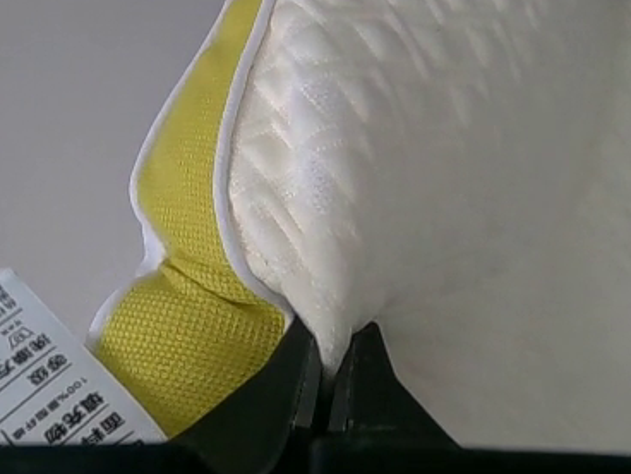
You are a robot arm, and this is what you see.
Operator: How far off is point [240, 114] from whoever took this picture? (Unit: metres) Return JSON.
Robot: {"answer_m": 0.134}
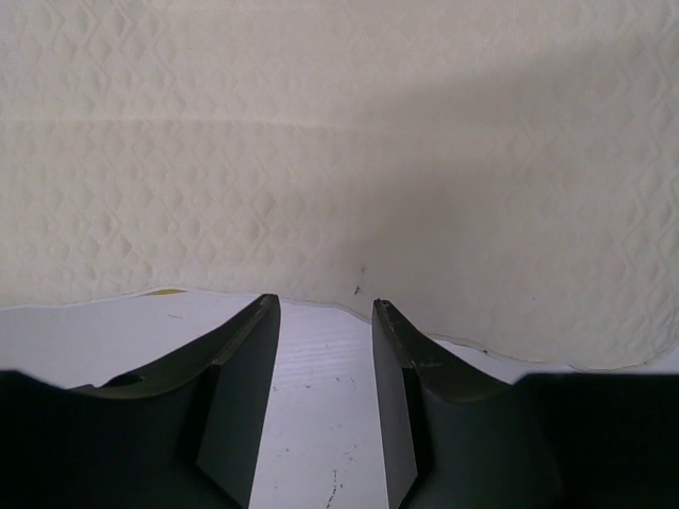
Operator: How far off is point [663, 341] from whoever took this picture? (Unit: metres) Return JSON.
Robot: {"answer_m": 0.210}
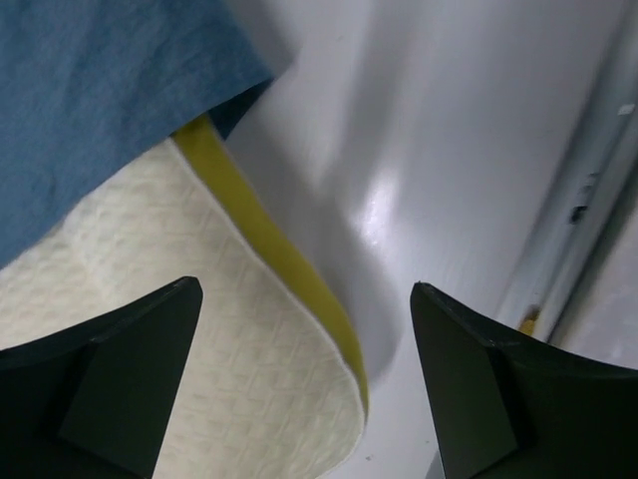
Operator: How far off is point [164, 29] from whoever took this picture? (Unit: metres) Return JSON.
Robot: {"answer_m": 0.174}
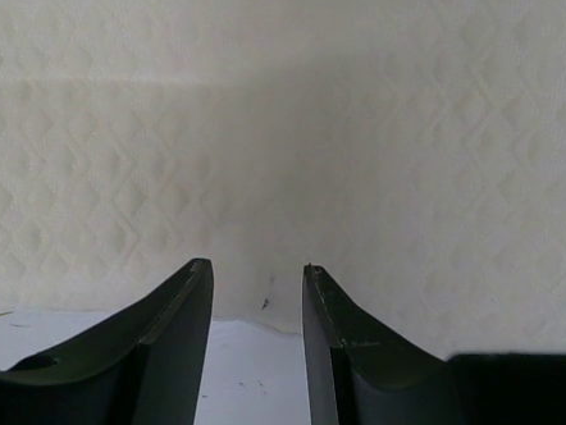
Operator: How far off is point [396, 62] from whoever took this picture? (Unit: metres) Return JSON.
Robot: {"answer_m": 0.171}
